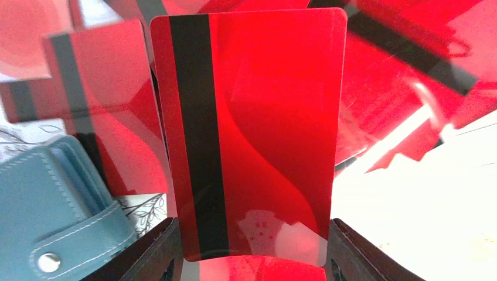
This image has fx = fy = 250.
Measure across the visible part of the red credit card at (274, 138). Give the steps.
True size ≈ 5.7 cm
Endpoints: (167, 142), (336, 136)
Apparent size = √((336 - 167)² + (142 - 136)²) = 169 px
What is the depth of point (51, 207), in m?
0.12
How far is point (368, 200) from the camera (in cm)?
13.4
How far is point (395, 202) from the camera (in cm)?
13.4
